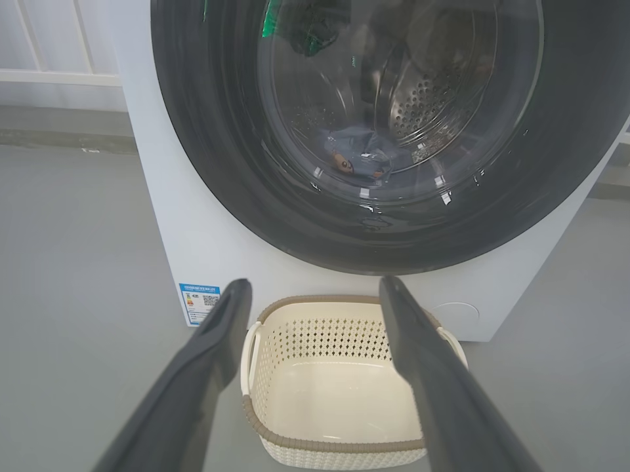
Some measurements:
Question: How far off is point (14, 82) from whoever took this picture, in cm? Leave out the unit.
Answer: 108.1

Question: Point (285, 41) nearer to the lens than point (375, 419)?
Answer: Yes

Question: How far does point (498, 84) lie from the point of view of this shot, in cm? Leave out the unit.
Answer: 33.4

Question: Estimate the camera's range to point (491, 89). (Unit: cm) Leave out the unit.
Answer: 34.0

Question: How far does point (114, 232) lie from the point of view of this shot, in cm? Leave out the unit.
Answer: 78.8

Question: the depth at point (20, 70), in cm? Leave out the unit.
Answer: 102.8

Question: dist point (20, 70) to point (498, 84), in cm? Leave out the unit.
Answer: 140.9

